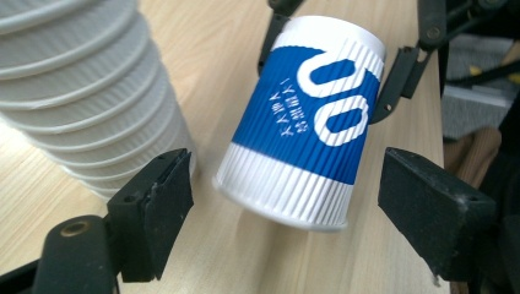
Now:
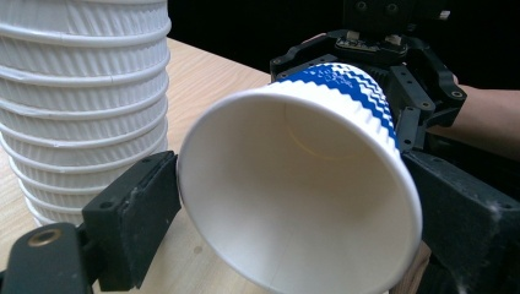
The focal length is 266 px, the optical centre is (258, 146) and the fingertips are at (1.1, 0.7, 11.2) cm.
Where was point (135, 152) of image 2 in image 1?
[141, 116]
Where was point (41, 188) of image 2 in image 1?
[74, 166]
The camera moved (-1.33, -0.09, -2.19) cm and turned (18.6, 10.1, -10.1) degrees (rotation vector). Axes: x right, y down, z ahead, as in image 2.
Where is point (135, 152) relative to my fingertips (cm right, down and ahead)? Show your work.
Match in image 1: (141, 116)
Lens distortion: small
With the camera's turn undone = (141, 116) rotated by (-18.6, -10.1, 10.1) degrees = (79, 177)
Disparity in x = 79 - 135 = -56 px
Pixels from centre = 79 - 258 = -179 px
Depth = (focal length × move right - pixels from centre × move ahead) / disparity = (266 × (-1.33) - (-179) × (-2.19)) / (-56) = (-353.78 - 392.01) / (-56) = -745.79 / (-56) = 13.3 cm
Right of the camera = (x - centre x) × depth / focal length = (135 - 258) × 13.3 / 266 = -6.2 cm
Down from the camera = (y - centre y) × depth / focal length = (152 - 146) × 13.3 / 266 = 0.3 cm
Offset = (right, down, depth) - fingertips = (-6.2, 0.3, 13.3) - (1.1, 0.7, 11.2) = (-7.3, -0.4, 2.1) cm
Between the fingers? no
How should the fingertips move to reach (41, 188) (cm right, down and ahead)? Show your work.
Match in image 1: (74, 166)
Lens distortion: small
With the camera's turn undone = (74, 166) rotated by (-18.6, -10.1, 10.1) degrees = (-32, 222)
Disparity in x = -32 - 41 = -73 px
Pixels from centre = -32 - 258 = -290 px
Depth = (focal length × move right - pixels from centre × move ahead) / disparity = (266 × (-1.33) - (-290) × (-2.19)) / (-73) = (-353.78 - 635.1) / (-73) = -988.88 / (-73) = 13.5 cm
Right of the camera ≈ -11.2 cm
Down from the camera ≈ 2.1 cm
Offset = (right, down, depth) - fingertips = (-11.2, 2.1, 13.5) - (1.1, 0.7, 11.2) = (-12.3, 1.4, 2.3) cm
Between the fingers? no
